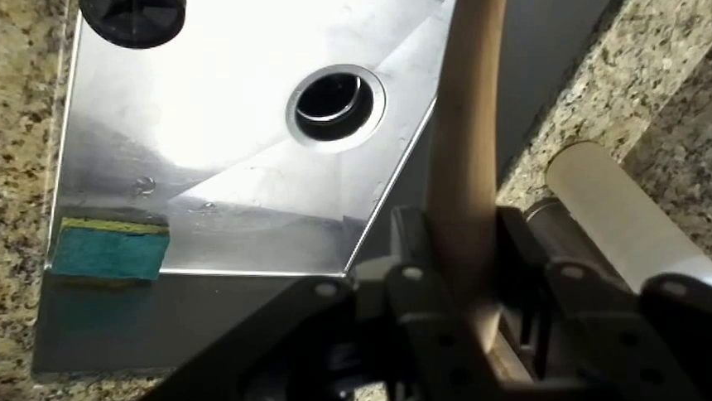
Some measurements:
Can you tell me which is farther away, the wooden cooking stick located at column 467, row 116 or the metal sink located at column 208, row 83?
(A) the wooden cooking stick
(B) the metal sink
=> (B) the metal sink
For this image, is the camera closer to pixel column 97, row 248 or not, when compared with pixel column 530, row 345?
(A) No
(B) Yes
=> (A) No
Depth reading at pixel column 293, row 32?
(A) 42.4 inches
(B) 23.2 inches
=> (B) 23.2 inches
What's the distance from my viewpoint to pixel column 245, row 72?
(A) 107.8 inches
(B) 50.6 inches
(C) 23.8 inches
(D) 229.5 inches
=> (C) 23.8 inches
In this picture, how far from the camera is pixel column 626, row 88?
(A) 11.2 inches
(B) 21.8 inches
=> (B) 21.8 inches
